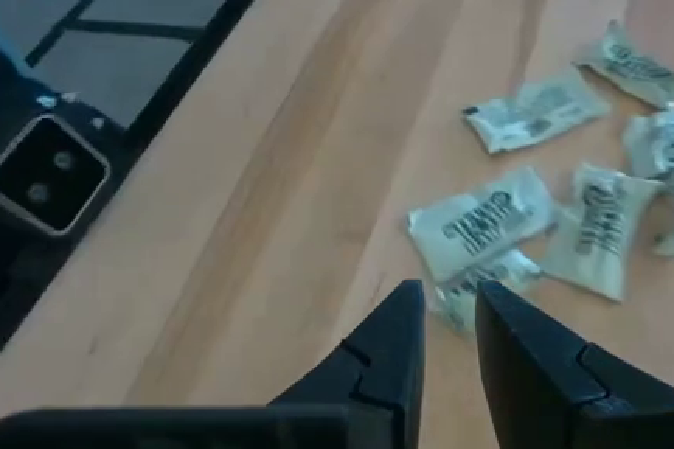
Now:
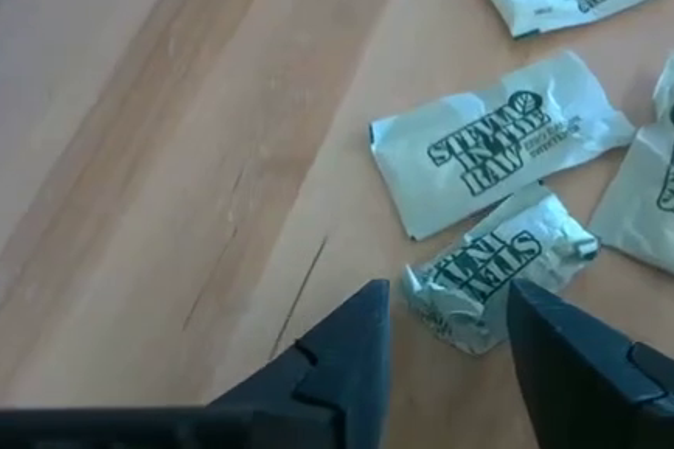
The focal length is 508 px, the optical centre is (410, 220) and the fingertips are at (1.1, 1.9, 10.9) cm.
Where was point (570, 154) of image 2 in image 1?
[528, 229]
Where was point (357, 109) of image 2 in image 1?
[396, 203]
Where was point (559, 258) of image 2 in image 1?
[518, 277]
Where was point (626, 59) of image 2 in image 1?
[557, 165]
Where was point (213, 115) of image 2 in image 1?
[305, 207]
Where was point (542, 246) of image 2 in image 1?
[509, 271]
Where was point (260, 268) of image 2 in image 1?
[342, 298]
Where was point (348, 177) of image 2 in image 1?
[393, 245]
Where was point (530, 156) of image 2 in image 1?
[504, 231]
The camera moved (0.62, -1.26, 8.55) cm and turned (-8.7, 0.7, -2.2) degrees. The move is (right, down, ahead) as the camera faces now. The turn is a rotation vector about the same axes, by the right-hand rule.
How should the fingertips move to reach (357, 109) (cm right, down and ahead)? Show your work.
In image 1: (396, 203)
Lens distortion: small
Corrected for the turn = (396, 203) rotated by (8.7, -0.7, 2.2) degrees = (392, 124)
Disparity in x = 392 − 357 = 35 px
Pixels from centre = 392 − 410 = -18 px
Depth = (focal length × move right − pixels from centre × move ahead) ÷ disparity = (508 × 0.62 − (-18) × 8.55) ÷ 35 = (314.96 − (-153.9)) ÷ 35 = 468.86 ÷ 35 = 13.4 cm
Right of the camera = (x − centre x) × depth ÷ focal length = (357 − 410) × 13.4 ÷ 508 = -1.4 cm
Down from the camera = (y − centre y) × depth ÷ focal length = (109 − 220) × 13.4 ÷ 508 = -2.9 cm
From the fingertips = (right, down, depth) − fingertips = (-1.4, -2.9, 13.4) − (1.1, 1.9, 10.9) = (-2.5, -4.8, 2.5) cm
Between the fingers? no
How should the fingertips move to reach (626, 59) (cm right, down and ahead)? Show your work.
In image 1: (557, 165)
Lens distortion: small
Corrected for the turn = (557, 165) rotated by (8.7, -0.7, 2.2) degrees = (558, 91)
Disparity in x = 558 − 626 = -68 px
Pixels from centre = 558 − 410 = 148 px
Depth = (focal length × move right − pixels from centre × move ahead) ÷ disparity = (508 × 0.62 − 148 × 8.55) ÷ (-68) = (314.96 − 1265.4) ÷ (-68) = -950.44 ÷ (-68) = 14.0 cm
Right of the camera = (x − centre x) × depth ÷ focal length = (626 − 410) × 14.0 ÷ 508 = 6.0 cm
Down from the camera = (y − centre y) × depth ÷ focal length = (59 − 220) × 14.0 ÷ 508 = -4.4 cm
From the fingertips = (right, down, depth) − fingertips = (6.0, -4.4, 14.0) − (1.1, 1.9, 10.9) = (4.9, -6.3, 3.1) cm
Between the fingers? no
